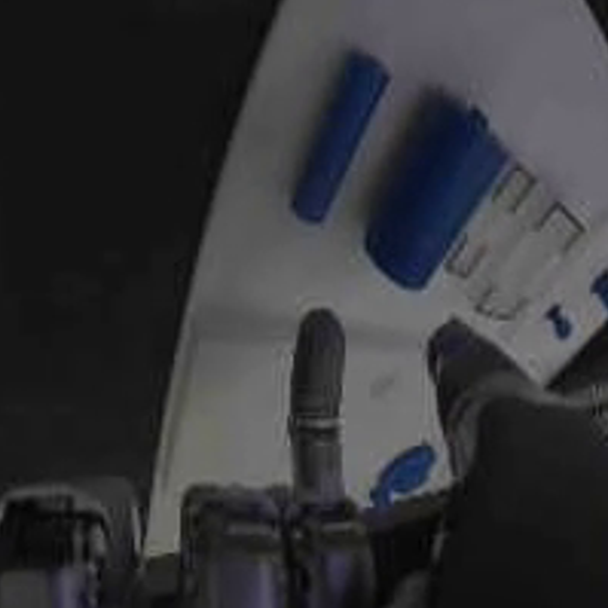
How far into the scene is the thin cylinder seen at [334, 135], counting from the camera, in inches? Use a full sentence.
Looking through the camera, the thin cylinder seen at [334, 135] is about 6 inches away.
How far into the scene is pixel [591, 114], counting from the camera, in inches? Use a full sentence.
Looking through the camera, pixel [591, 114] is about 7 inches away.
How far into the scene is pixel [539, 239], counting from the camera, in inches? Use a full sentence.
Looking through the camera, pixel [539, 239] is about 8 inches away.
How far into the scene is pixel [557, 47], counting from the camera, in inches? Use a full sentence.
Looking through the camera, pixel [557, 47] is about 6 inches away.
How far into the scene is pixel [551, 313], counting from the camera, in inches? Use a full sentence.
Looking through the camera, pixel [551, 313] is about 11 inches away.
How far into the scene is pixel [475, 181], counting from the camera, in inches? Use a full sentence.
Looking through the camera, pixel [475, 181] is about 6 inches away.
